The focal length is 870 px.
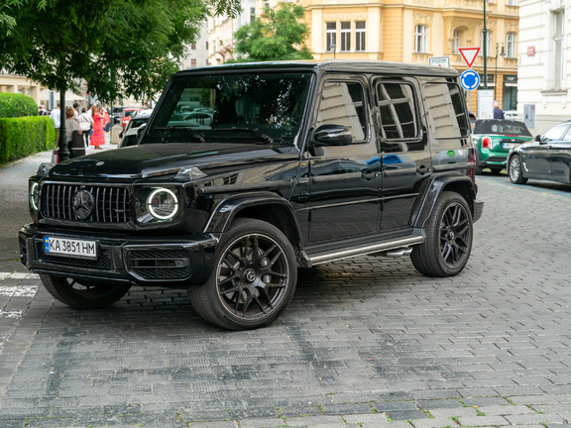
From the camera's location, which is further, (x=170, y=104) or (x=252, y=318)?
(x=170, y=104)

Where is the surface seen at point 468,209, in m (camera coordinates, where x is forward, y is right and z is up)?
(8.74, 1.84, 0.04)

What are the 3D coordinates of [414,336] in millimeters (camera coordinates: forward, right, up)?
(6161, 919, -870)

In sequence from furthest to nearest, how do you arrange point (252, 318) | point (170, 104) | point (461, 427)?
1. point (170, 104)
2. point (252, 318)
3. point (461, 427)

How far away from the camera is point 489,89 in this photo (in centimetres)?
2740

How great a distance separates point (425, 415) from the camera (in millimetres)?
4468

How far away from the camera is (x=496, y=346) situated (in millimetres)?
5882

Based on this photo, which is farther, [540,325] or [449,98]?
[449,98]

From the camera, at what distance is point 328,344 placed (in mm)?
5931

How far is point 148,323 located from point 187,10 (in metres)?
9.59

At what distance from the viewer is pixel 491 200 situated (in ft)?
54.9

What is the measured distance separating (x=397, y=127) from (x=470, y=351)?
8.68 feet

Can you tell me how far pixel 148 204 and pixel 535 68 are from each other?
30.0 m

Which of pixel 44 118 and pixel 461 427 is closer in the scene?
pixel 461 427

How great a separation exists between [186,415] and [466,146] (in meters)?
5.22

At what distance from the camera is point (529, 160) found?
19.7 meters

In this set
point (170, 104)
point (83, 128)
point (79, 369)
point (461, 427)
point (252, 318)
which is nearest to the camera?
point (461, 427)

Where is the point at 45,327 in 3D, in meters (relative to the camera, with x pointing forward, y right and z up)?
(6.41, -1.78, -0.84)

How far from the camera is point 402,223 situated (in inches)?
313

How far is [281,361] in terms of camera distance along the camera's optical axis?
216 inches

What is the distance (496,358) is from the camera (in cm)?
558

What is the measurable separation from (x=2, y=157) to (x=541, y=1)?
20.7 metres

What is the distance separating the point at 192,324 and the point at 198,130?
5.42 feet
